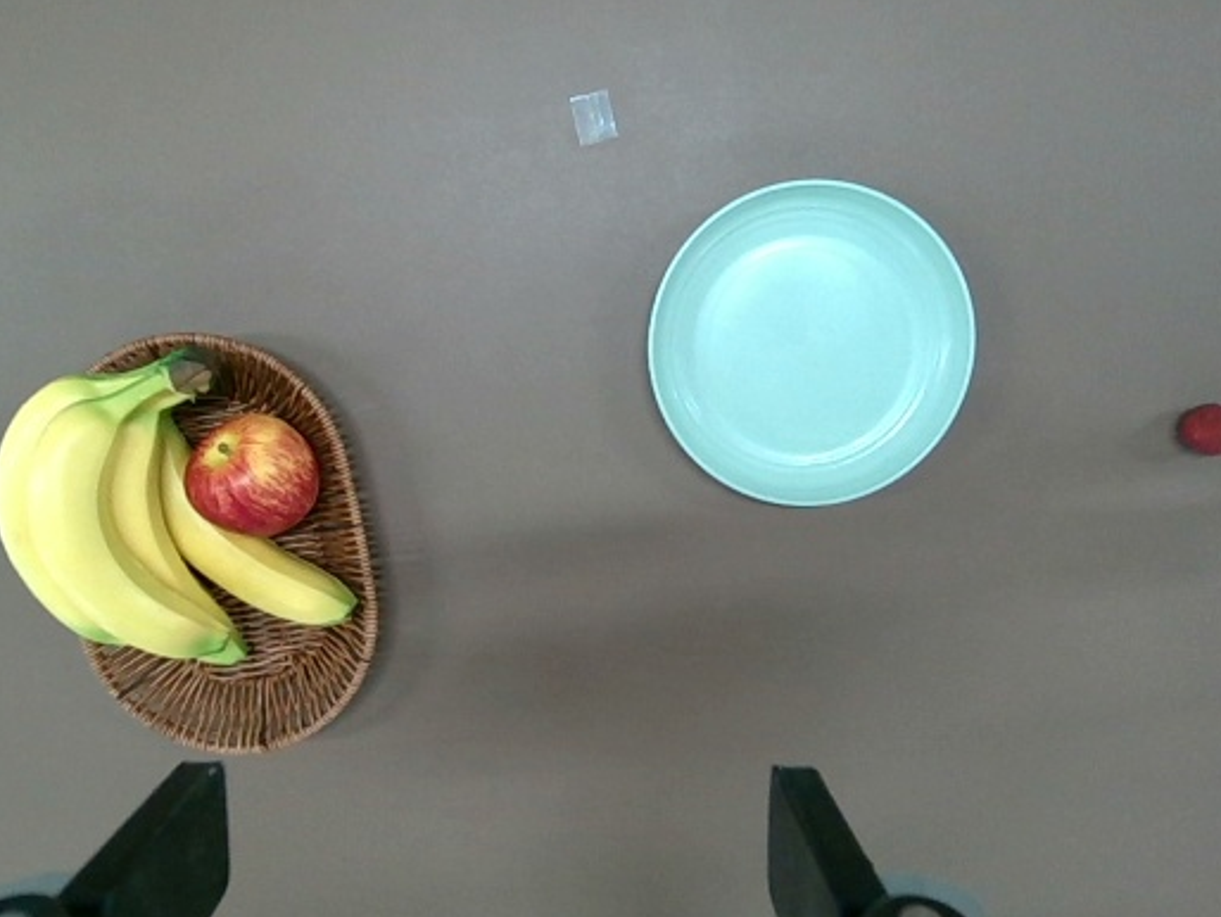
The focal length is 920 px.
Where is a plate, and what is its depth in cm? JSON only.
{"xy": [815, 343], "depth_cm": 57.4}
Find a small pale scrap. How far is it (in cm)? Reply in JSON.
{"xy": [595, 117], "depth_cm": 56.7}
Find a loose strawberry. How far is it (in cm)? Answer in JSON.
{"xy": [1210, 428], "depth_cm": 55.4}
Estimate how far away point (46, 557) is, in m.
0.510
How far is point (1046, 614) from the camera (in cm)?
59.4
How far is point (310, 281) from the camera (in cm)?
59.1
